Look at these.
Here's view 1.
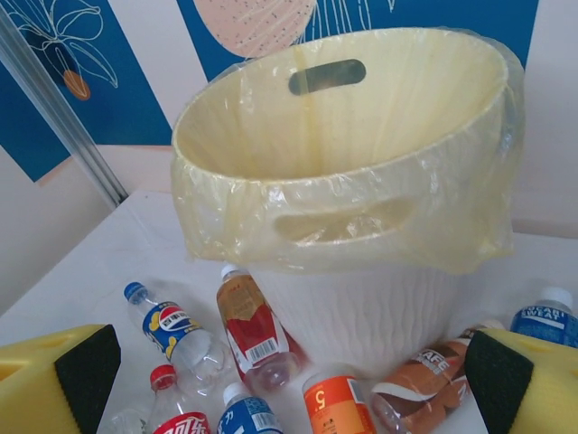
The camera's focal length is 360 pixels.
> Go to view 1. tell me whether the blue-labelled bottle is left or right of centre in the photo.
Left
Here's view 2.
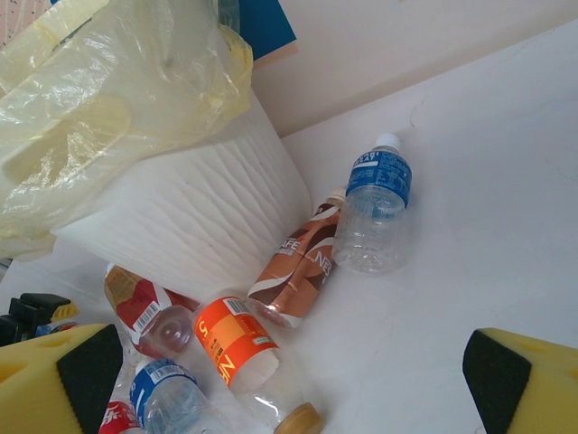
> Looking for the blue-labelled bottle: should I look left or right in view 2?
Right
